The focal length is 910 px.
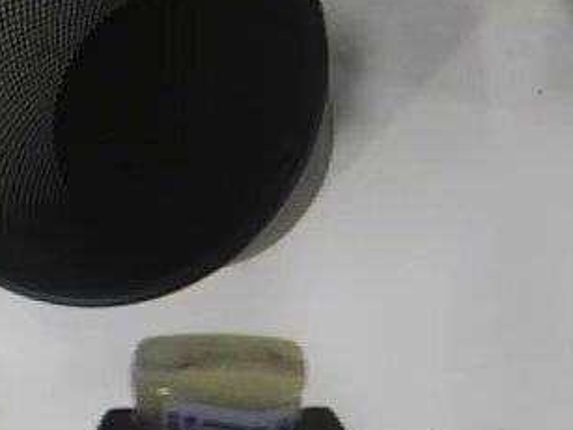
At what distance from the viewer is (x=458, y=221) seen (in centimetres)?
25.5

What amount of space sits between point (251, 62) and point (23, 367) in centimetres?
11.2

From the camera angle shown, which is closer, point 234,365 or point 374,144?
point 234,365

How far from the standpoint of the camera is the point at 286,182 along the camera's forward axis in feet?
0.511

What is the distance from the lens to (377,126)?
25.8cm

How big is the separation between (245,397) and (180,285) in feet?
0.172

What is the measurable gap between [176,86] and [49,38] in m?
0.039

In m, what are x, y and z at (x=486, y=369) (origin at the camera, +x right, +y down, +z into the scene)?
(0.054, 0.042, 0.254)

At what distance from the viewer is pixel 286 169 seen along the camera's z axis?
0.516ft

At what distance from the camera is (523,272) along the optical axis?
0.254 meters

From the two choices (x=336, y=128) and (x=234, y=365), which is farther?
(x=336, y=128)

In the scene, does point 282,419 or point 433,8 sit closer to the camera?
point 282,419

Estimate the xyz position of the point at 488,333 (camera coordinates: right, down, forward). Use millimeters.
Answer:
(55, 32, 254)

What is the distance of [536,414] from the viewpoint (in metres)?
0.253

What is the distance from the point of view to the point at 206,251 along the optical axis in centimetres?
15.9

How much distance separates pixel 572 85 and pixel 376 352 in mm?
89

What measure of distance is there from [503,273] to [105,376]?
11.7 cm

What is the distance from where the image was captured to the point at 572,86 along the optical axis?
0.253 meters

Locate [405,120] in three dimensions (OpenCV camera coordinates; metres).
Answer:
(0.033, -0.026, 0.257)

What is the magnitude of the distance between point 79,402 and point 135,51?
0.103 m

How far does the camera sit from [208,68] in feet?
0.832
